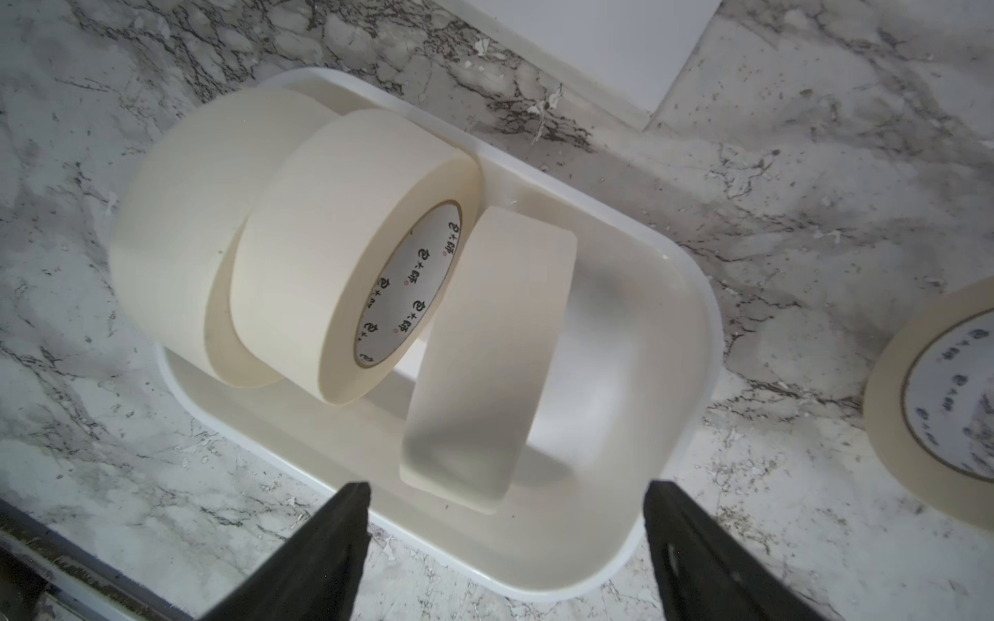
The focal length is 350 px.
Query: What is the remaining forward travel for the fingers to reach the roll at pixel column 364, row 216?
Result: 4.4 cm
Query: Where is the roll at pixel column 364, row 216 left-right relative to the gripper fingers, and how far?
Result: Left by 4.6 cm
